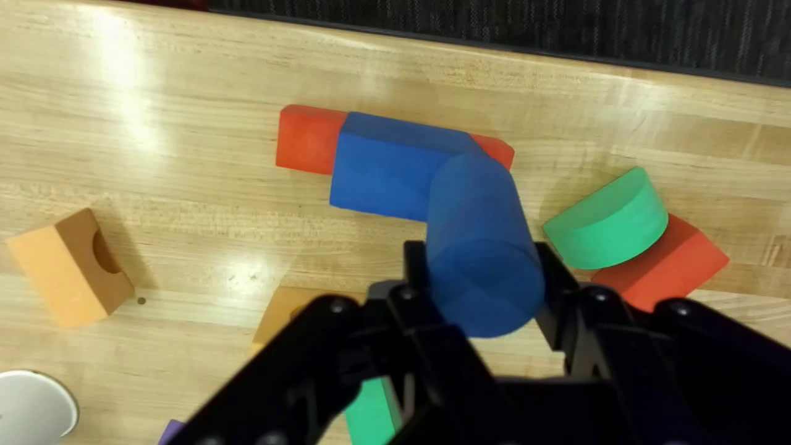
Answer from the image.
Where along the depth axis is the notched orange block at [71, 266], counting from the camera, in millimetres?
Approximately 313 millimetres.
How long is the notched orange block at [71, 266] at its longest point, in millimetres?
Approximately 76 millimetres.
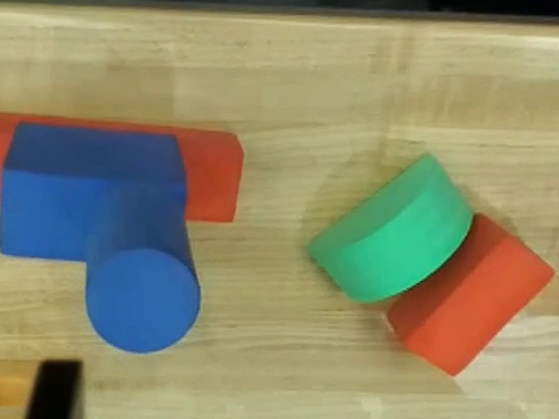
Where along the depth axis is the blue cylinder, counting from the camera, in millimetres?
Approximately 293 millimetres.
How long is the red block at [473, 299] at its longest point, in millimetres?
Approximately 78 millimetres.
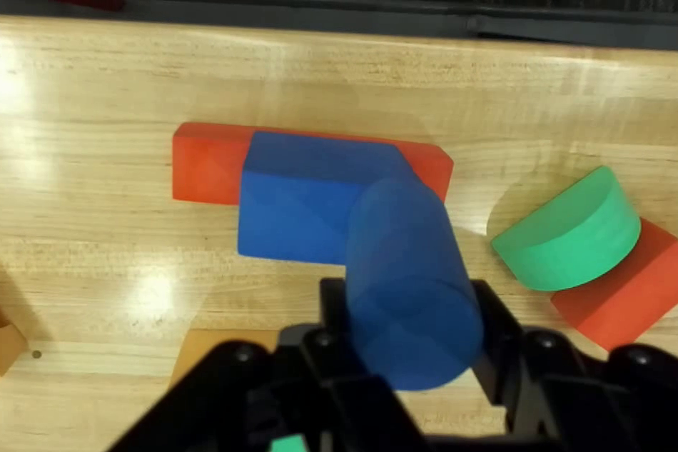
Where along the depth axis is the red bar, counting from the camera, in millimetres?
Approximately 270 millimetres.
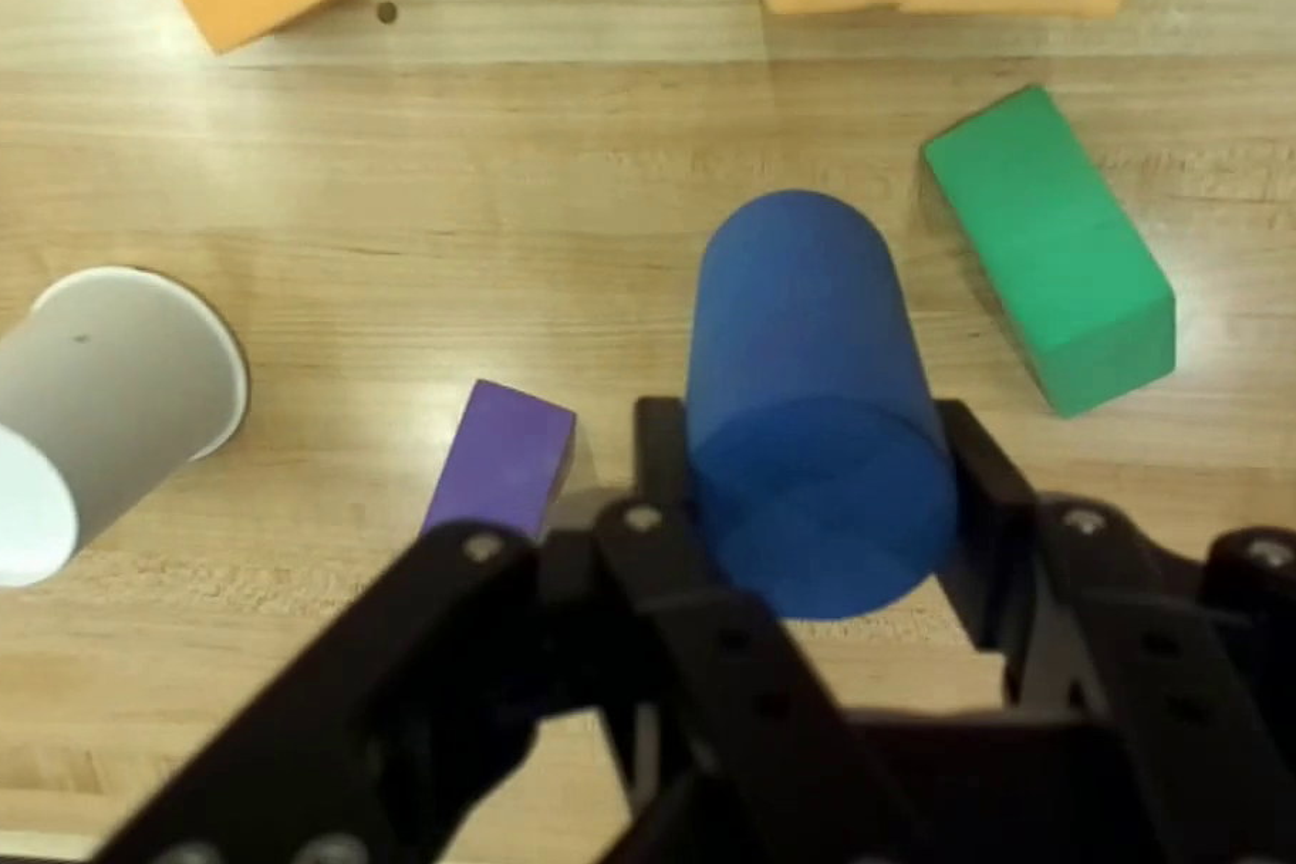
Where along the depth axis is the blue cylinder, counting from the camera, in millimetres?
Approximately 146 millimetres.
